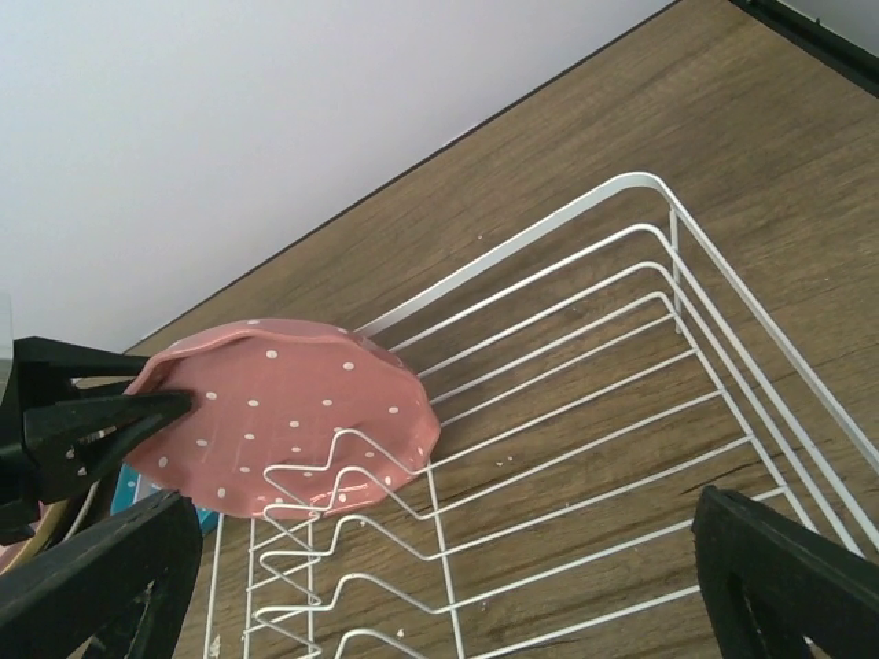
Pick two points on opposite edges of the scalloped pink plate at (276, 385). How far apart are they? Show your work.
Actual size ≈ 15.6 cm
Opposite edges: (181, 418), (436, 418)
Size in the image = 436 - 181 = 255 px
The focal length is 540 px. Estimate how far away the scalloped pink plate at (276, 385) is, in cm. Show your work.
Depth = focal length * actual size / size in the image = 540 * 15.6 / 255 = 33.0 cm
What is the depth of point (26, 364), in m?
0.274
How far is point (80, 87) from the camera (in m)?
0.540
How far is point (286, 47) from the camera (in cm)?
54.5
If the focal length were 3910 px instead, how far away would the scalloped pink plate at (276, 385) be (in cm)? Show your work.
Depth = focal length * actual size / size in the image = 3910 * 15.6 / 255 = 239.2 cm
